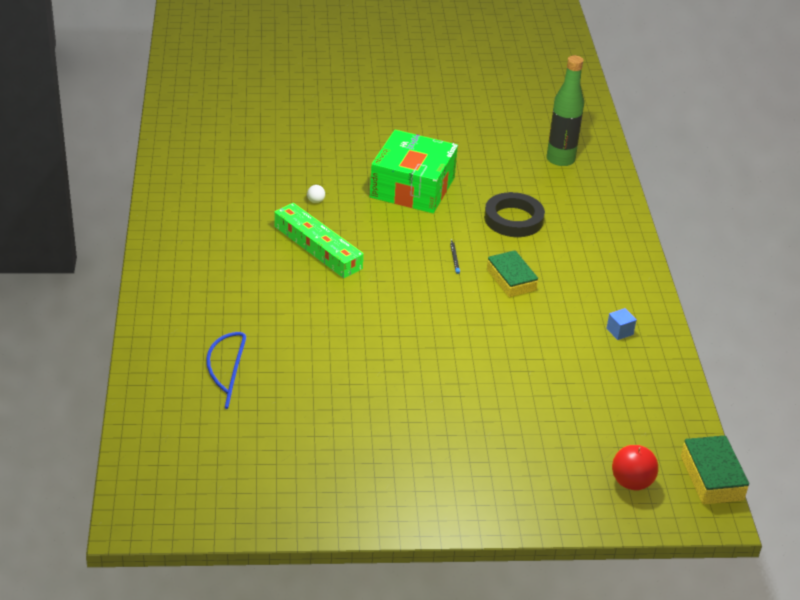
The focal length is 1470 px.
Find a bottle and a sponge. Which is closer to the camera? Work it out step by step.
Bottle: at (567, 116), depth ~ 292.8 cm
Sponge: at (714, 469), depth ~ 230.0 cm
Depths: 230.0 < 292.8
Closer: sponge
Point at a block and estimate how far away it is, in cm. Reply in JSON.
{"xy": [621, 324], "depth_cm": 256.8}
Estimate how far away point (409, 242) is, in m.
2.775
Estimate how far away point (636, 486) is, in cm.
227.7
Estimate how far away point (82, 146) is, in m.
4.213
